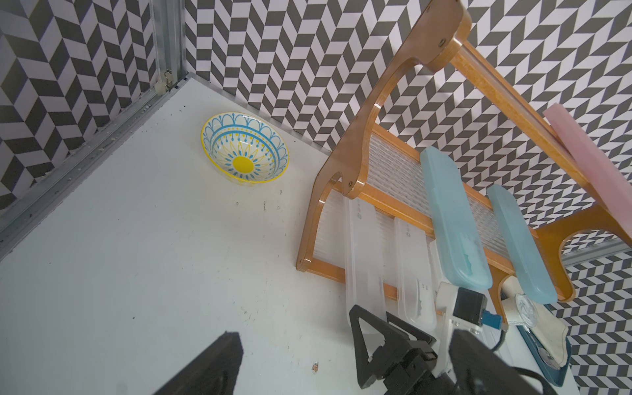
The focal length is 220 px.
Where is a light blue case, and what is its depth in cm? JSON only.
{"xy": [461, 254], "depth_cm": 27.1}
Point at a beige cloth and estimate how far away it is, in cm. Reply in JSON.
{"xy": [549, 331], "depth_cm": 61.7}
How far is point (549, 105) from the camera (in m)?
0.411
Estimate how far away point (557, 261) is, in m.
0.453
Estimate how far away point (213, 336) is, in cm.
25.9
